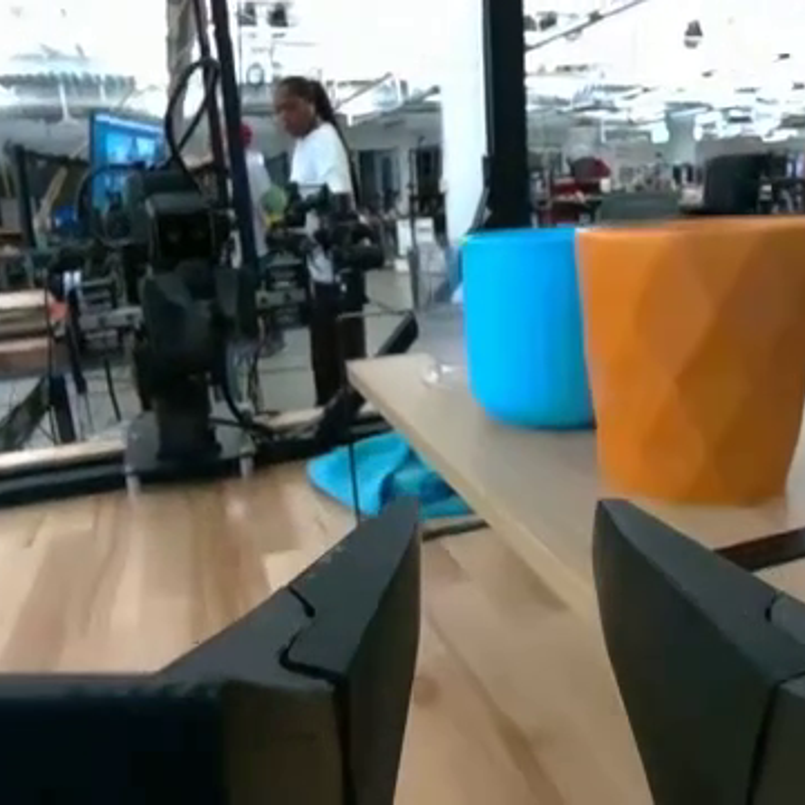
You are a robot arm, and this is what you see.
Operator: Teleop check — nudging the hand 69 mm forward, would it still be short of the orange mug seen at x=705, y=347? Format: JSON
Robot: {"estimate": true}
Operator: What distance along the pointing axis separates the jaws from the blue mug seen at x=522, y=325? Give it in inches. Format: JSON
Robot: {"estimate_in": 9.0}
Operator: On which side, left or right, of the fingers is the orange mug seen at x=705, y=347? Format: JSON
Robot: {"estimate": "right"}
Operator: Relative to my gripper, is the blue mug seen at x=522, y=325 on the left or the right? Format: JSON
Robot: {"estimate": "right"}
